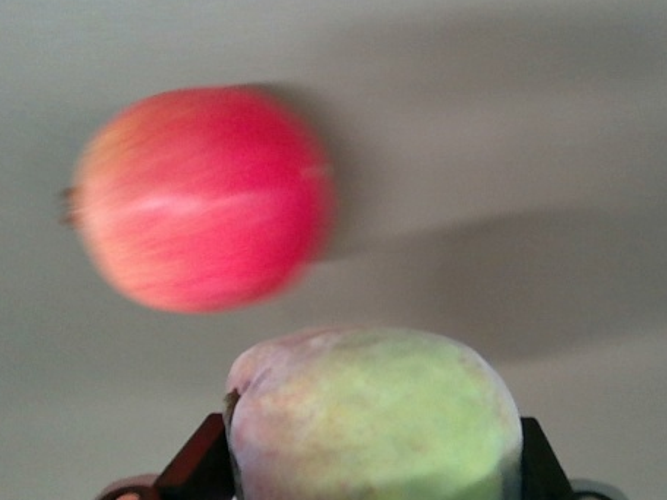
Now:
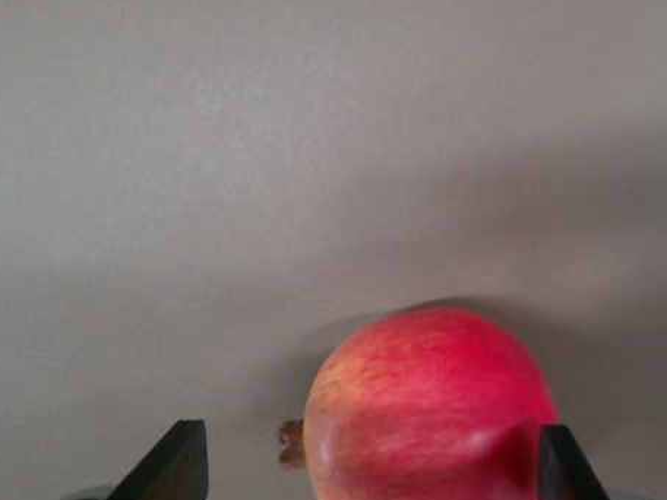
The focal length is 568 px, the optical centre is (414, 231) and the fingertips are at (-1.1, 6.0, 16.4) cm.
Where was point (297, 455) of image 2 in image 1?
[75, 214]
